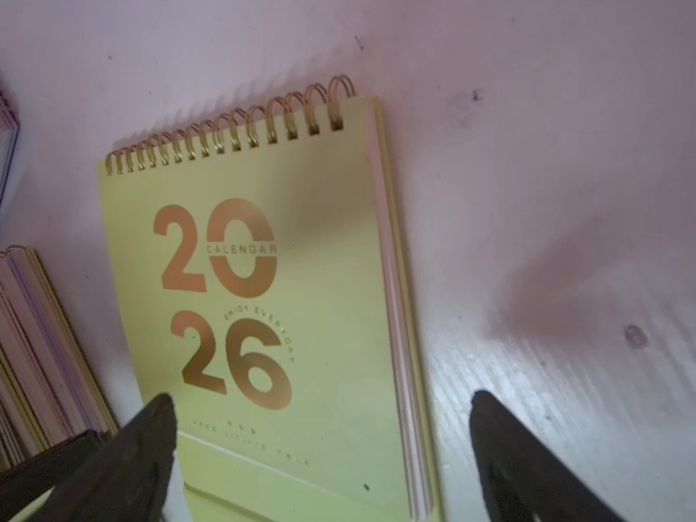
Q1. distance from fingertips to the yellow-green calendar at column 249, row 203?
A. 14.4 in B. 6.6 in C. 1.4 in D. 3.0 in
A1. D. 3.0 in

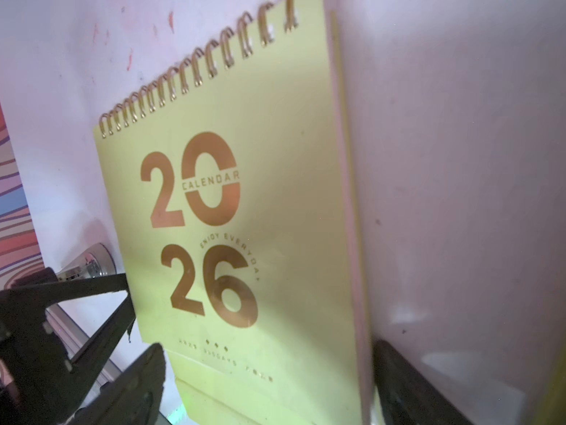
Q2. distance from fingertips to the yellow-green calendar at column 222, row 150?
A. 5.2 in B. 3.1 in C. 8.8 in
A2. B. 3.1 in

